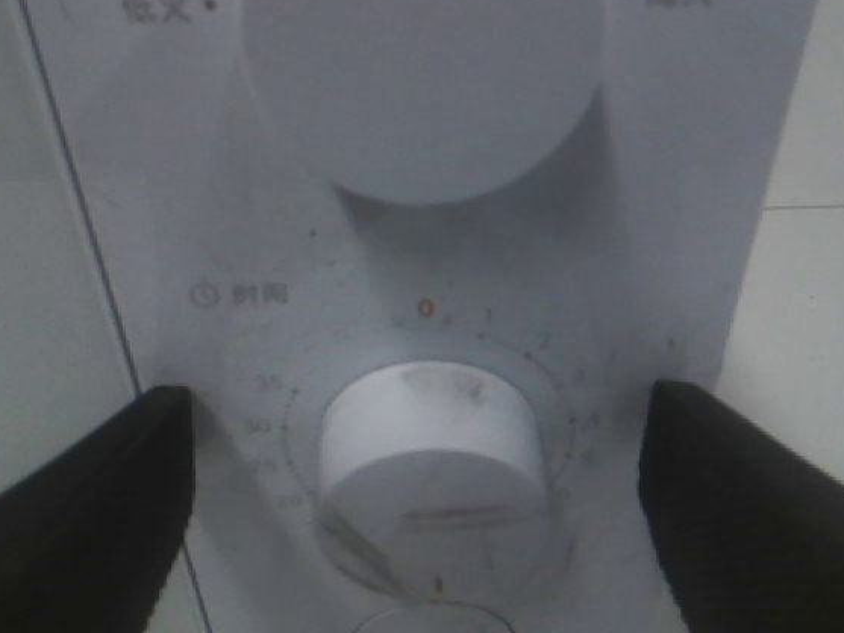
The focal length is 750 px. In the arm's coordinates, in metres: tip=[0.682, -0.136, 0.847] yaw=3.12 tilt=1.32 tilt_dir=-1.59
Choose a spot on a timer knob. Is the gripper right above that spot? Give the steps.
Timer knob: pixel (431, 455)
Spot straight below the gripper: (419, 435)
Gap right in the picture ≈ 0.002 m
Gap up in the picture ≈ -0.006 m
Picture right, in the arm's axes = (cos(yaw), sin(yaw)) = (cos(3.12), sin(3.12)) = (-1.000, 0.022)
Picture up, in the arm's axes = (-sin(yaw), cos(yaw)) = (-0.022, -1.000)
Move = gap right × picture right + gap up × picture up = 0.002 × (-1.000, 0.022) + (-0.006) × (-0.022, -1.000) = (-0.002, 0.006) m
Goal = tip + move = (0.682, -0.136) + (-0.002, 0.006) = (0.680, -0.130) m
Length of the move = √((-0.002)² + 0.006²) = 0.006 m
Lined up (within 0.02 m)? 0.006 < 0.02, so yes
